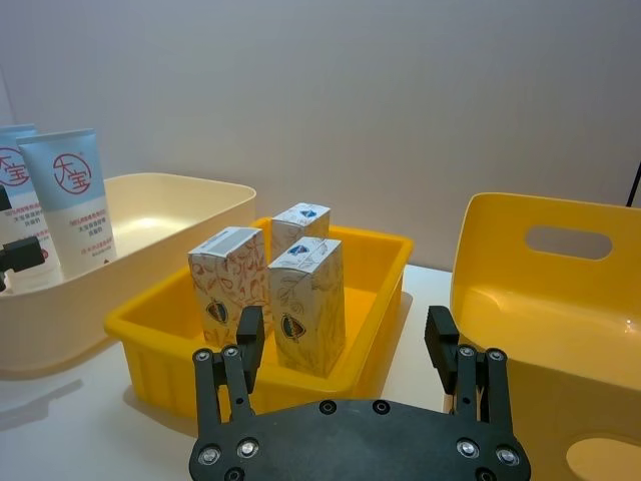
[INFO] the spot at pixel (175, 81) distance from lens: 560 millimeters.
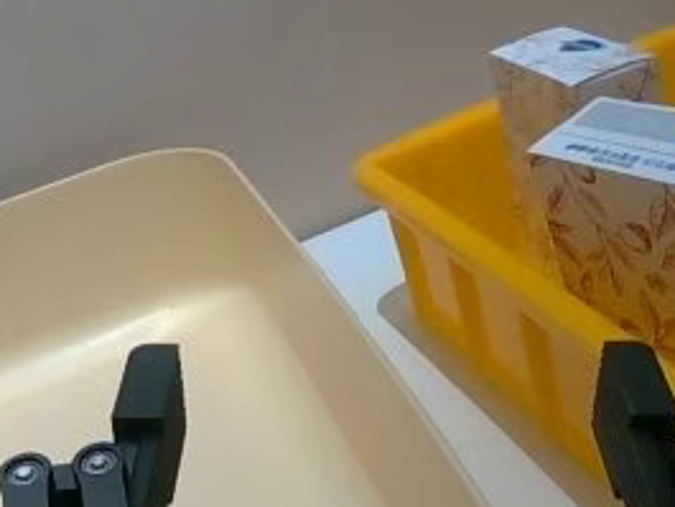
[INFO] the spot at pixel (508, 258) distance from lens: 312 millimeters.
